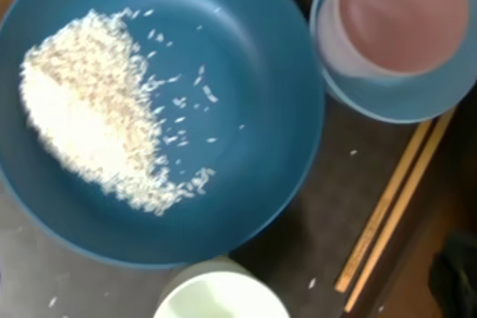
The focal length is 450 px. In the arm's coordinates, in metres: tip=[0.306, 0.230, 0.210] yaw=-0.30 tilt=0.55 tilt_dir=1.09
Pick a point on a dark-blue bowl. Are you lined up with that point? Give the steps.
Dark-blue bowl: pixel (226, 15)
Going straight down, the gripper lands at: (175, 193)
Gap right in the picture ≈ 0.033 m
Gap up in the picture ≈ 0.122 m
Picture right, in the arm's axes = (cos(yaw), sin(yaw)) = (cos(-0.30), sin(-0.30)) = (0.955, -0.296)
Picture up, in the arm's axes = (-sin(yaw), cos(yaw)) = (0.296, 0.955)
Move = gap right × picture right + gap up × picture up = 0.033 × (0.955, -0.296) + 0.122 × (0.296, 0.955) = (0.068, 0.107) m
New position = tip + move = (0.306, 0.230) + (0.068, 0.107) = (0.374, 0.337) m
Distance to move = √(0.068² + 0.107²) = 0.127 m
Lined up (within 0.02 m)? 0.127 ≥ 0.02, so no
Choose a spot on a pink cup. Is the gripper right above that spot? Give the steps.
Pink cup: pixel (394, 13)
Going straight down, the gripper lands at: (175, 193)
Gap right in the picture ≈ 0.117 m
Gap up in the picture ≈ 0.105 m
Picture right, in the arm's axes = (cos(yaw), sin(yaw)) = (cos(-0.30), sin(-0.30)) = (0.955, -0.296)
Picture up, in the arm's axes = (-sin(yaw), cos(yaw)) = (0.296, 0.955)
Move = gap right × picture right + gap up × picture up = 0.117 × (0.955, -0.296) + 0.105 × (0.296, 0.955) = (0.143, 0.066) m
New position = tip + move = (0.306, 0.230) + (0.143, 0.066) = (0.449, 0.296) m
Distance to move = √(0.143² + 0.066²) = 0.157 m
Lined up (within 0.02 m)? 0.157 ≥ 0.02, so no
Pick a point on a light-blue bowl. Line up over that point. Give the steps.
Light-blue bowl: pixel (406, 99)
Going straight down, the gripper lands at: (175, 193)
Gap right in the picture ≈ 0.145 m
Gap up in the picture ≈ 0.063 m
Picture right, in the arm's axes = (cos(yaw), sin(yaw)) = (cos(-0.30), sin(-0.30)) = (0.955, -0.296)
Picture up, in the arm's axes = (-sin(yaw), cos(yaw)) = (0.296, 0.955)
Move = gap right × picture right + gap up × picture up = 0.145 × (0.955, -0.296) + 0.063 × (0.296, 0.955) = (0.157, 0.017) m
New position = tip + move = (0.306, 0.230) + (0.157, 0.017) = (0.463, 0.247) m
Distance to move = √(0.157² + 0.017²) = 0.158 m
Lined up before moving (within 0.02 m)? 0.158 ≥ 0.02, so no
